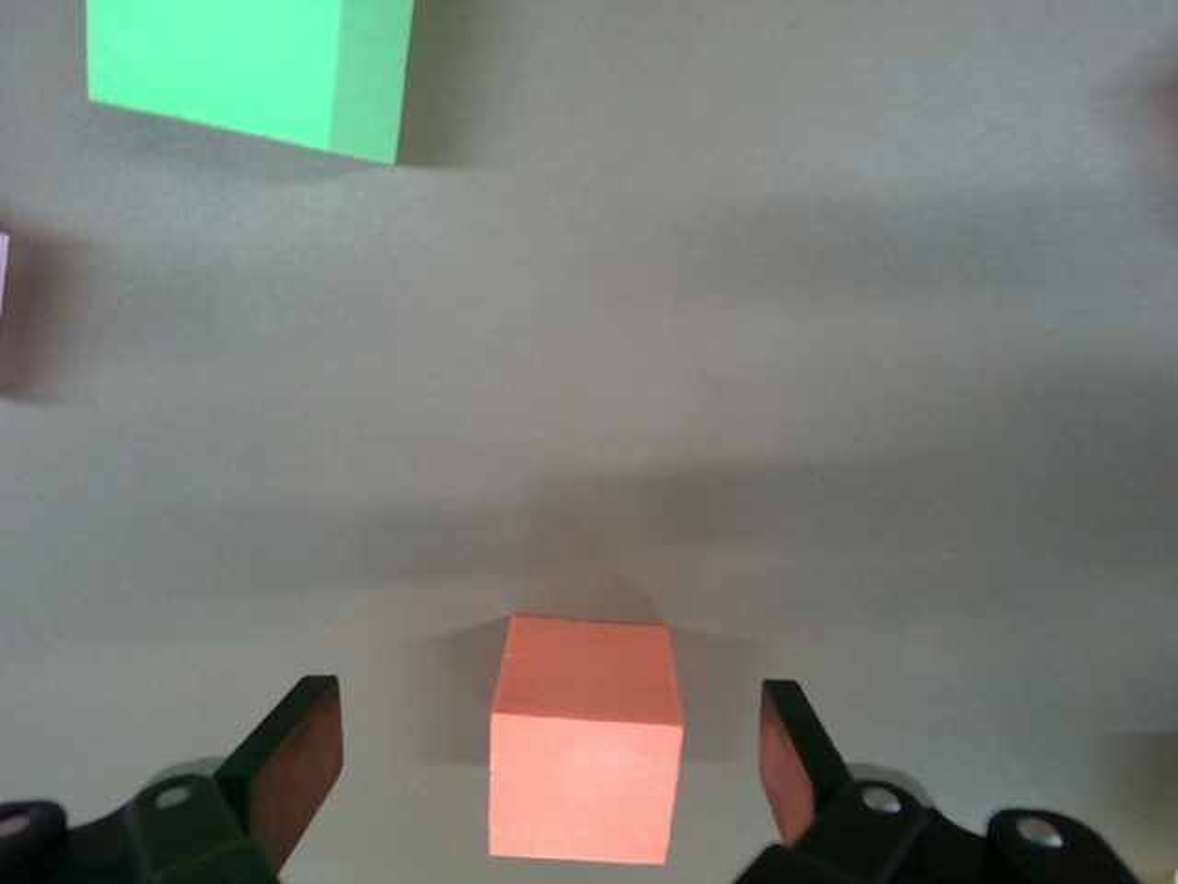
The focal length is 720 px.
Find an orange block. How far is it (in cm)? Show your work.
Position in the image: (586, 717)
Opposite edges: (492, 735), (680, 746)
Span in pixels = √((680 − 492)² + (746 − 735)²) = 188 px
Physical span ≈ 6.1 cm
Depth = focal length × physical span / span in pixels = 720 × 6.1 / 188 = 23.4 cm
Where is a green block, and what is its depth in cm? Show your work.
Position in the image: (300, 72)
Opposite edges: (89, 81), (404, 81)
Span in pixels = 404 − 89 = 315 px
Physical span ≈ 8.2 cm
Depth = focal length × physical span / span in pixels = 720 × 8.2 / 315 = 18.7 cm
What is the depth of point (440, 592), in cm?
28.4
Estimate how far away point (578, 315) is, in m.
0.249
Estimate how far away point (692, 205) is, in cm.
23.6
